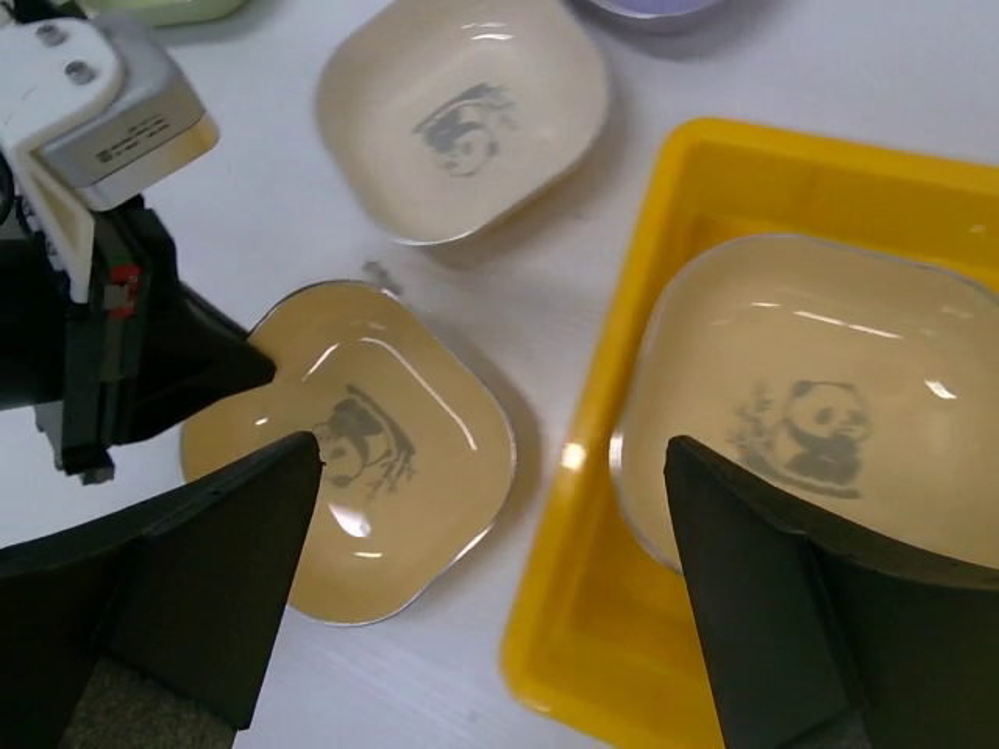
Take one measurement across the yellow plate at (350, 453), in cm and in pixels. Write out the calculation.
Physical size ≈ 12.9 cm
Edges: (273, 375), (452, 564)
Apparent size = √((452 − 273)² + (564 − 375)²) = 260 px
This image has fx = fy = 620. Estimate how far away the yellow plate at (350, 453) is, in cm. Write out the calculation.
Distance from the camera = focal length × physical size ÷ apparent size = 620 × 12.9 ÷ 260 = 30.8 cm
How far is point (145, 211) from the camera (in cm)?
20.3
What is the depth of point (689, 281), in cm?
25.0
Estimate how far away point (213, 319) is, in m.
0.250
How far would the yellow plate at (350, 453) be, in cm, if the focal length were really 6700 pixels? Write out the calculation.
Distance from the camera = focal length × physical size ÷ apparent size = 6700 × 12.9 ÷ 260 = 332.4 cm
